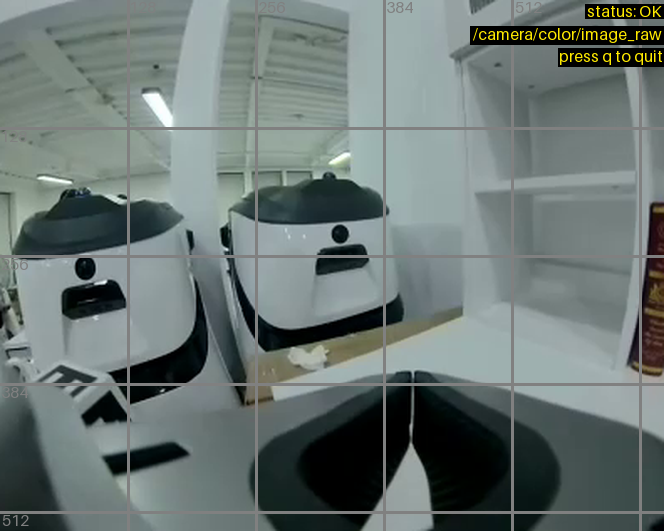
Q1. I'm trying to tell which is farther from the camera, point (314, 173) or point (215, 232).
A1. point (314, 173)

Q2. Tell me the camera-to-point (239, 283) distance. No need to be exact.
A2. 0.9 m

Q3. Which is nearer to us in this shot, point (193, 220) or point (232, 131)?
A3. point (193, 220)

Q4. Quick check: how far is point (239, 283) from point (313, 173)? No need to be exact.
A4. 5.3 m

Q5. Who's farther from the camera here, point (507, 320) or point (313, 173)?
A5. point (313, 173)

